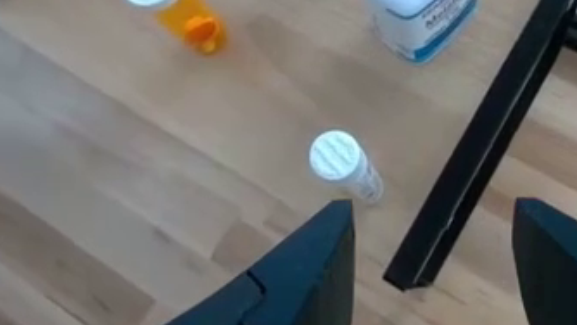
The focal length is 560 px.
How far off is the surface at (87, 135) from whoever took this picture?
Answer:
Roughly 49 centimeters.
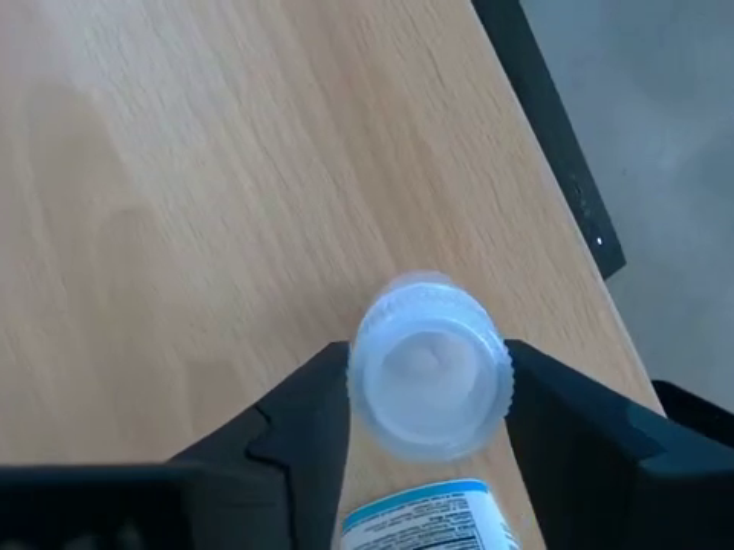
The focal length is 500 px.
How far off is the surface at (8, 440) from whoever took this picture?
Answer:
Roughly 16 centimeters.
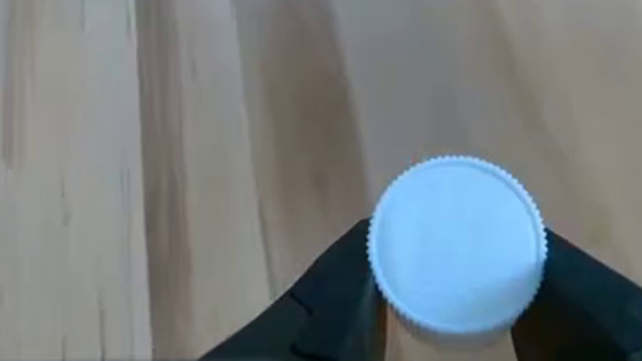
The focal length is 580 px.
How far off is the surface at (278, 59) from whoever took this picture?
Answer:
Roughly 25 centimeters.
